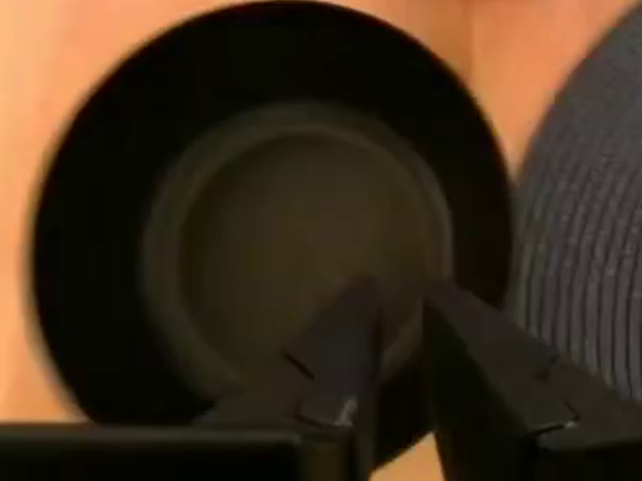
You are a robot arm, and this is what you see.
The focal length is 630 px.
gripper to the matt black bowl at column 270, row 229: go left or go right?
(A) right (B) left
(B)
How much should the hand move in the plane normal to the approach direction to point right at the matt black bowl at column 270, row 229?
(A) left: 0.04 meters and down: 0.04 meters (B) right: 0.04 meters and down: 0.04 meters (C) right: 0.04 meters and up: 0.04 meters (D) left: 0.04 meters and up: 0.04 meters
(A)
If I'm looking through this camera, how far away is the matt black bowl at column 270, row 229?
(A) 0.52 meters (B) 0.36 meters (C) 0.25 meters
(C)
